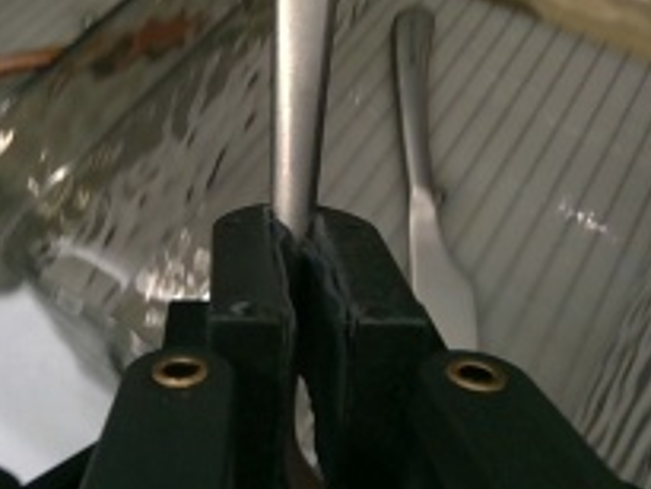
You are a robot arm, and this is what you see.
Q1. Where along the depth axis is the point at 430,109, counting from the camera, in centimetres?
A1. 29.8 centimeters.

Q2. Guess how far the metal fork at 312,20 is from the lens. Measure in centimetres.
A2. 8.1 centimeters.

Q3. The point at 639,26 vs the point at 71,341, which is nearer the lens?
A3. The point at 71,341.

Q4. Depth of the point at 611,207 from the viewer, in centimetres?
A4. 27.9 centimeters.

